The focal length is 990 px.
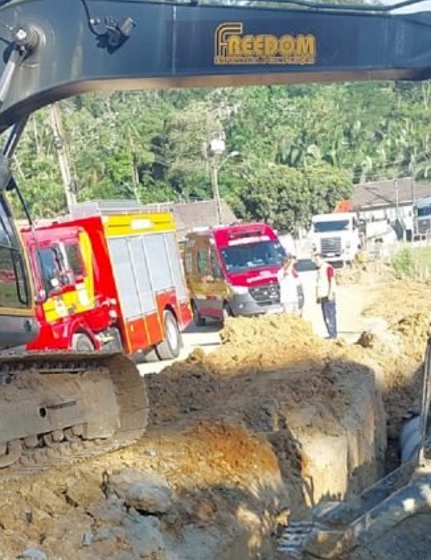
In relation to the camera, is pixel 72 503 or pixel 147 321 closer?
pixel 72 503

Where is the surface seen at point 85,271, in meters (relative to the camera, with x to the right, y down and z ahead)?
(-2.08, -0.13, 16.00)

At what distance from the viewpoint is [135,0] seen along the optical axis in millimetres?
7067

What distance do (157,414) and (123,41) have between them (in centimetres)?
515

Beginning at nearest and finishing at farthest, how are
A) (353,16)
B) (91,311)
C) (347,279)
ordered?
(353,16) < (91,311) < (347,279)

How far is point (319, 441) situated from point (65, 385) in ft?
9.62

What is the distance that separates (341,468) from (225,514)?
2.90m

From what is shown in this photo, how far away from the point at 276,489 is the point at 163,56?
3953 millimetres

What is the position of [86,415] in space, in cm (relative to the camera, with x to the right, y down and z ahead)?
(-113, 119, 867)

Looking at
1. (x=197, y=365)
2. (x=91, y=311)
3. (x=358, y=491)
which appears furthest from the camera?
(x=91, y=311)

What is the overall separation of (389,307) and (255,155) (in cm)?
4374

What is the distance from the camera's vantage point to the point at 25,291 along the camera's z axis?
9162mm

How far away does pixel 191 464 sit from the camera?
329 inches

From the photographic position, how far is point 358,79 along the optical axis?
700 cm

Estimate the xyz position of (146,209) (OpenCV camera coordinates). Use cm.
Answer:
(-182, -184, 2636)

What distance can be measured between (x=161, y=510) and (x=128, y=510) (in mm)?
253

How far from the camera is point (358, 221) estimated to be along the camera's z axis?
2073 inches

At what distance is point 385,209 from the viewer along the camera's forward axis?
63802 millimetres

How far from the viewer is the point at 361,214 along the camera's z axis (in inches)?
2249

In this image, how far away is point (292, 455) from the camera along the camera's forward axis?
9486 millimetres

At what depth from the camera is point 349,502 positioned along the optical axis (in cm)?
695

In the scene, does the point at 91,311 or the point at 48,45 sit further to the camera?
the point at 91,311

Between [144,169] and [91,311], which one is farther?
[144,169]
